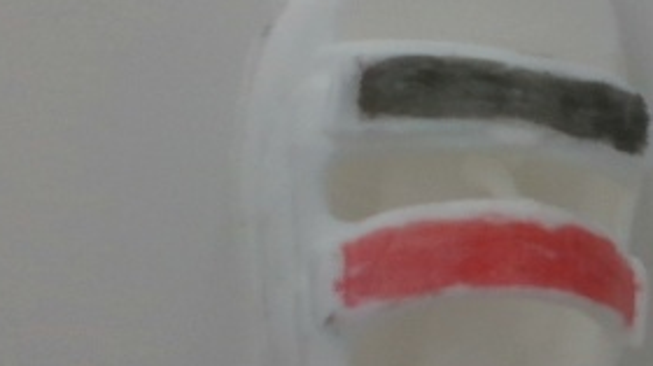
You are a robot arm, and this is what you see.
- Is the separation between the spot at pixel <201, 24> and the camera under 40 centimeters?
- yes
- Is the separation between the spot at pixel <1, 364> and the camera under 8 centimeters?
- no
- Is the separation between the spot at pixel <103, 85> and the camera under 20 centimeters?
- yes
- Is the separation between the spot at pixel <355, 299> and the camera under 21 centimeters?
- yes
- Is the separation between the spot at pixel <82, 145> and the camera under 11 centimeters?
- no
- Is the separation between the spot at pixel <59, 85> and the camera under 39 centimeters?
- yes
